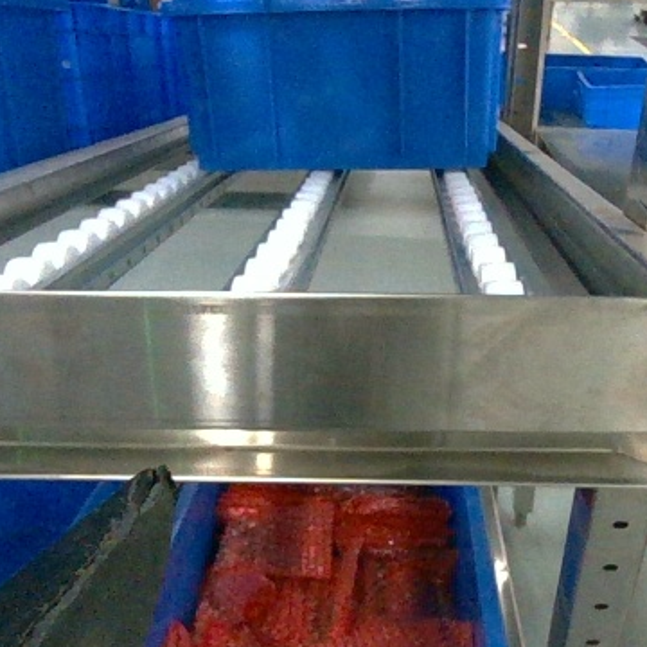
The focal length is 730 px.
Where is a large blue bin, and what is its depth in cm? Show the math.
Location: (367, 81)
Edge pixels: (190, 90), (495, 79)
Size in pixels = √((495 − 190)² + (90 − 79)²) = 305 px
True size ≈ 31.5 cm
Depth = focal length × true size ÷ size in pixels = 730 × 31.5 ÷ 305 = 75.4 cm
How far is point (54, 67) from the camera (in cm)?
75.6
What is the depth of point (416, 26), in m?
0.712
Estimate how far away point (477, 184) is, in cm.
73.2
